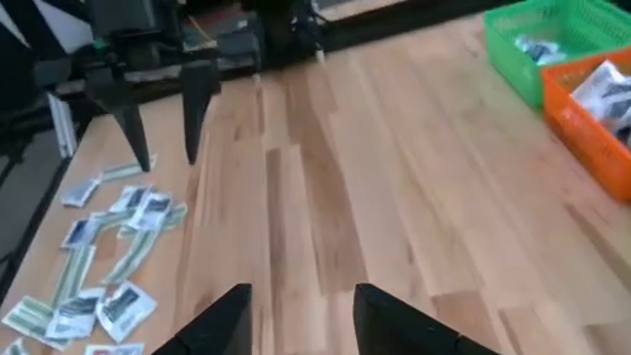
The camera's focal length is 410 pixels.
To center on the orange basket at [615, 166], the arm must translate right.
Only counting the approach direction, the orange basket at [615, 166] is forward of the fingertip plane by 9.0 inches.
